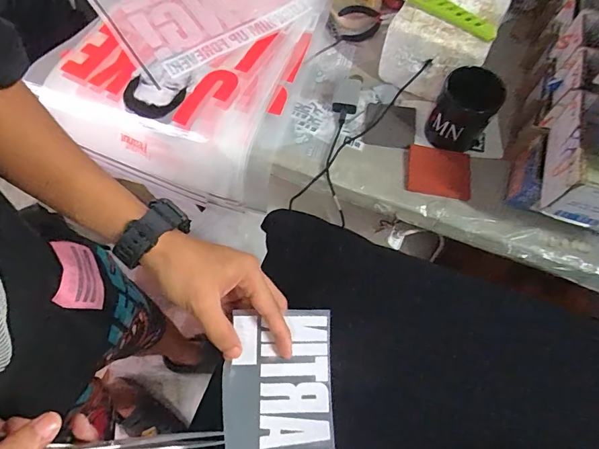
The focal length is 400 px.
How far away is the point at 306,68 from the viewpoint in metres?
0.678

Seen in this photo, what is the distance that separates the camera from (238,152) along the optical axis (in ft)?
2.027

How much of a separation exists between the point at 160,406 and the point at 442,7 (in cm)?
113.3

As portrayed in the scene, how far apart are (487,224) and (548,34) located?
1.042ft

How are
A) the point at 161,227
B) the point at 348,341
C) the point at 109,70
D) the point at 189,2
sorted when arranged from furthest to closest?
the point at 189,2, the point at 109,70, the point at 348,341, the point at 161,227

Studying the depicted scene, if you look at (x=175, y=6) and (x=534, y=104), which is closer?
(x=534, y=104)

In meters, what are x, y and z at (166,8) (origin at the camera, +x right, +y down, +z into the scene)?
(-0.235, -0.382, 0.713)

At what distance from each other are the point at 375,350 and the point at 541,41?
54.7 centimetres

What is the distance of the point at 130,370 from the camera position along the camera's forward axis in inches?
44.62

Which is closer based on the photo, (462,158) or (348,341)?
(348,341)

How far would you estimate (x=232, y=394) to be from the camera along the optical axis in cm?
34.7

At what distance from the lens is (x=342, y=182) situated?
59.5 centimetres

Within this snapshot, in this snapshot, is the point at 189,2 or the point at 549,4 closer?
the point at 549,4

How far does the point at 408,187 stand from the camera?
592 millimetres

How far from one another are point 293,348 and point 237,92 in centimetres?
43.5

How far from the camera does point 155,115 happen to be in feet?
2.100

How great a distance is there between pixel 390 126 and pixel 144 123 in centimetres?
39.0

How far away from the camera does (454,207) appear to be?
57.4 cm

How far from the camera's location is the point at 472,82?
1.811 ft

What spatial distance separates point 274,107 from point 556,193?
0.403 meters

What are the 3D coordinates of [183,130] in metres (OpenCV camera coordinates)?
(-0.182, -0.147, 0.633)

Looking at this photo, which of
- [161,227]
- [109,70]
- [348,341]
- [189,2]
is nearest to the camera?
[161,227]

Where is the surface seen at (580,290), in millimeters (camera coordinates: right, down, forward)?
(391, 92, 561)
